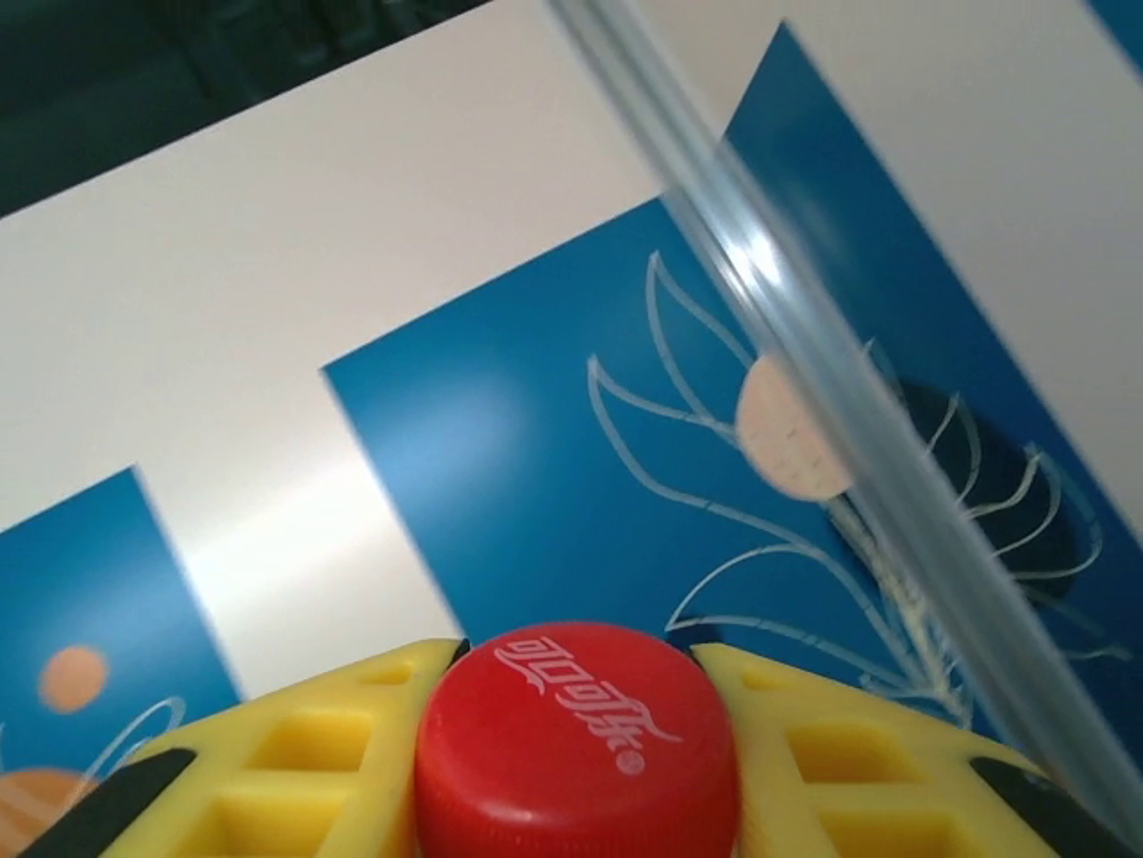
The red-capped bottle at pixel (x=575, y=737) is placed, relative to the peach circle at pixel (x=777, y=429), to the left in this shot.
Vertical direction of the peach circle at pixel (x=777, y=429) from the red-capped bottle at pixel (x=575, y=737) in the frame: up
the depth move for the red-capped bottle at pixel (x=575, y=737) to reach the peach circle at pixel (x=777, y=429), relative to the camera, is farther
